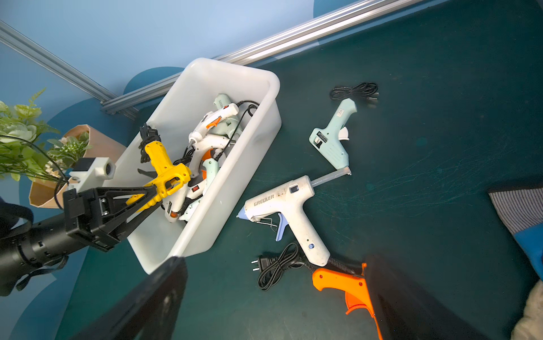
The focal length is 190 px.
So is the storage box @ (x=159, y=240) left of the fingers, or right of them?
Left.

So is the blue trigger left of the fingers, or right of them?
Right.

What forward distance along the tool axis separates the fingertips from the blue trigger?
9 in.

What forward distance along the tool axis separates the fingertips from the storage box @ (x=159, y=240)?
8 in.

